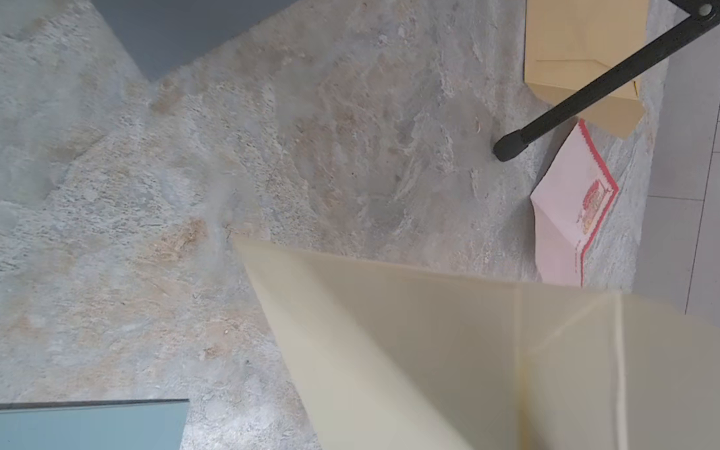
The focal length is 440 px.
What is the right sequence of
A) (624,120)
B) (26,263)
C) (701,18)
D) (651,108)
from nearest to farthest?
(26,263)
(701,18)
(624,120)
(651,108)

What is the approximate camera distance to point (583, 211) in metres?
0.437

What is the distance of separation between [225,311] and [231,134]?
89mm

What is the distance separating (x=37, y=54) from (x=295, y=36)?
11.2cm

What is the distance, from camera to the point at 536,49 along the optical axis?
0.361 meters

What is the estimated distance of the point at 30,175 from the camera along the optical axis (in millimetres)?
201

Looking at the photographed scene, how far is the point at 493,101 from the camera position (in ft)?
1.128

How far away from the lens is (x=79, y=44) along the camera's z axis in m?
0.203

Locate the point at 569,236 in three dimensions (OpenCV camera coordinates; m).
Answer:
(0.220, 0.012, 0.434)

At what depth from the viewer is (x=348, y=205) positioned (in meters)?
0.284

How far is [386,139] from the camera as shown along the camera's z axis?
11.54 inches

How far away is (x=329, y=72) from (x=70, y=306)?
168 millimetres

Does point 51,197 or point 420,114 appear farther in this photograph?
point 420,114

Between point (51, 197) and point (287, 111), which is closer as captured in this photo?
point (51, 197)

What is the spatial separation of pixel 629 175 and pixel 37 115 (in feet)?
1.763

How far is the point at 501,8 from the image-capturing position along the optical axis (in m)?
0.335

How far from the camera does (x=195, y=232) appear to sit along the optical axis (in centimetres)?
23.8

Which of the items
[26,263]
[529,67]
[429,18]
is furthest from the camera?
[529,67]

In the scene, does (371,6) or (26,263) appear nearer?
(26,263)

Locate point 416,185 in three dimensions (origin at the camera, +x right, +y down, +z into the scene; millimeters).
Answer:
(42, -26, 313)

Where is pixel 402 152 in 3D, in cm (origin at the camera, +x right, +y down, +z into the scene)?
(3.1, -4.6, 30.2)

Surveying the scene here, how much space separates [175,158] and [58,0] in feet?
0.231

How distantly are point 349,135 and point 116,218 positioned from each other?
0.424ft
